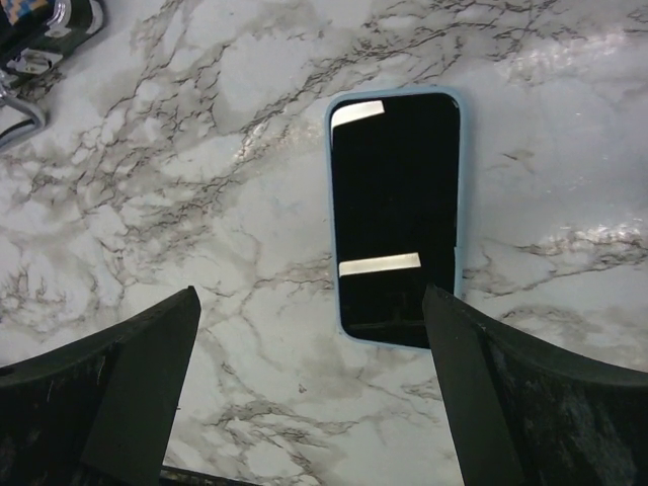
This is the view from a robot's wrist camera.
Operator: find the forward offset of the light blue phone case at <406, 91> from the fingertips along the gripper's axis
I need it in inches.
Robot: 4.2
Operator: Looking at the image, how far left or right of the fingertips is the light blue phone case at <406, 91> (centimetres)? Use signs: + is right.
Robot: +4.7
